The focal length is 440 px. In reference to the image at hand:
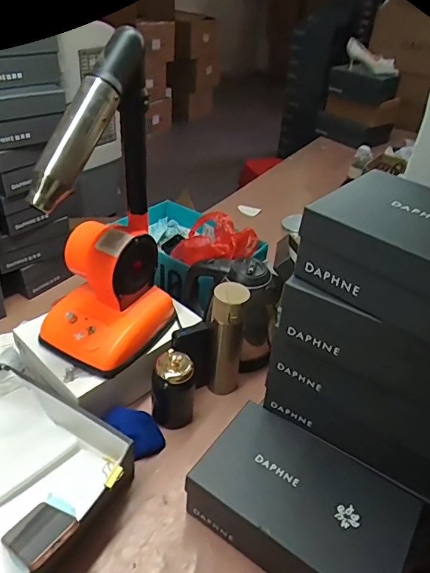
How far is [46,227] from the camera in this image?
1.010 m

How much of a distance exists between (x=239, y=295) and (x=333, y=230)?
0.299 meters

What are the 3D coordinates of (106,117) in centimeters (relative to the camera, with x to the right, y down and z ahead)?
(-14.6, -22.6, 58.6)

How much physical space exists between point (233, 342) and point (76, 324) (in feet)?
0.942

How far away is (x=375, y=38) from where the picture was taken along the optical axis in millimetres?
2204

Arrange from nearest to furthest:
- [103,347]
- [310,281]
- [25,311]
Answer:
1. [310,281]
2. [103,347]
3. [25,311]

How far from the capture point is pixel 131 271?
0.781 meters

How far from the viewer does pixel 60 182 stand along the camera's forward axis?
22.44 inches

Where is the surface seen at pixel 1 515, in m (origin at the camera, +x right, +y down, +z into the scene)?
(-0.320, 0.344, 0.657)

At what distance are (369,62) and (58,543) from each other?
6.621 ft

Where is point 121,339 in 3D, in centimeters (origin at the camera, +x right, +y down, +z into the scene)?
(-16.2, 9.2, 76.2)

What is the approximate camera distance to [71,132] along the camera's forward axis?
573 millimetres

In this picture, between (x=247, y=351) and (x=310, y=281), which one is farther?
(x=247, y=351)

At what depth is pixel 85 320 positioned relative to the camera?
77.0 cm

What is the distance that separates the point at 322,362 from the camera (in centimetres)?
59.1

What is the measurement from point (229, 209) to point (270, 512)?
110.0cm

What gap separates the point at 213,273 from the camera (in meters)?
0.855

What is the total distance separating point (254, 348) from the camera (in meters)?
0.913

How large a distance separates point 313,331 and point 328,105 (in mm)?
1760

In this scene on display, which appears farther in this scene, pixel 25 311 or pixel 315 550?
pixel 25 311

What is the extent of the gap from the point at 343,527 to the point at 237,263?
0.473m

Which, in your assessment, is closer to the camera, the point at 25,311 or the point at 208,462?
the point at 208,462

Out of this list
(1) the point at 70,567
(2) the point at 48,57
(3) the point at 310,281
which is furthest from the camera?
(2) the point at 48,57
